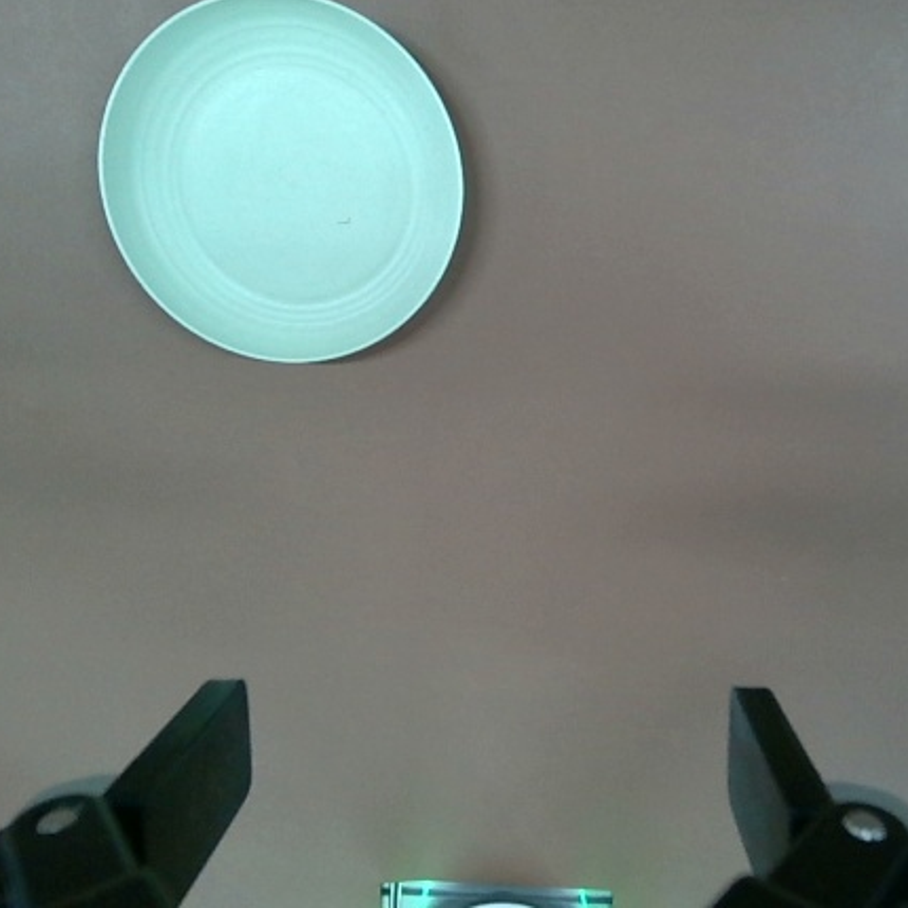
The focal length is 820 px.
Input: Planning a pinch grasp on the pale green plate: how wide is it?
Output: Approximately 23.2 cm.
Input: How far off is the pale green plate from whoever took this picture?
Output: Approximately 52.6 cm.
